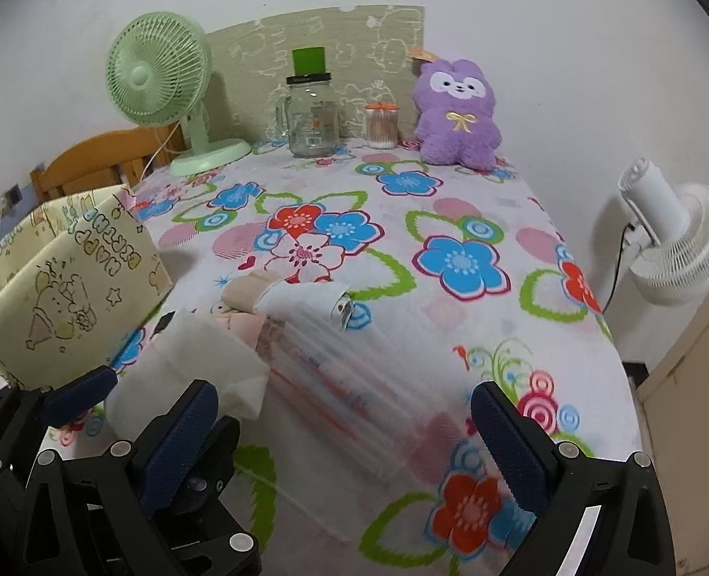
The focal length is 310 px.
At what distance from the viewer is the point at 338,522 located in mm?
104

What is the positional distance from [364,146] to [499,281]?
39.3 centimetres

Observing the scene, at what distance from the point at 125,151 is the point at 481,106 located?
2.790 ft

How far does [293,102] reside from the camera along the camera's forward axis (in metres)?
0.409

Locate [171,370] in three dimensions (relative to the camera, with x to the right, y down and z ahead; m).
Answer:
(-0.092, 0.041, 0.131)

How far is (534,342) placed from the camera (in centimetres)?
17.4

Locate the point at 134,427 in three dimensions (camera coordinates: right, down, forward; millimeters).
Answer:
(-112, 71, 114)

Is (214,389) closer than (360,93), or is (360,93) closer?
(214,389)

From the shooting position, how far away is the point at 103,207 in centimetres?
14.6

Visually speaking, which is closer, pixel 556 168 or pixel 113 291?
pixel 113 291

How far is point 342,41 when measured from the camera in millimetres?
438

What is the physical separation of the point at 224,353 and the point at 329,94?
0.435 m

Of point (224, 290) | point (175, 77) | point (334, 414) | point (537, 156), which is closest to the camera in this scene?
point (334, 414)

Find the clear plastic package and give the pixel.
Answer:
(346, 369)

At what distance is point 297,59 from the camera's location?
0.372 m

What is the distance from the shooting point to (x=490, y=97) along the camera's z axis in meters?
0.392

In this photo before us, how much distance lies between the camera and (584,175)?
0.491 meters

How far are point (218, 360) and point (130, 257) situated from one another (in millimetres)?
116
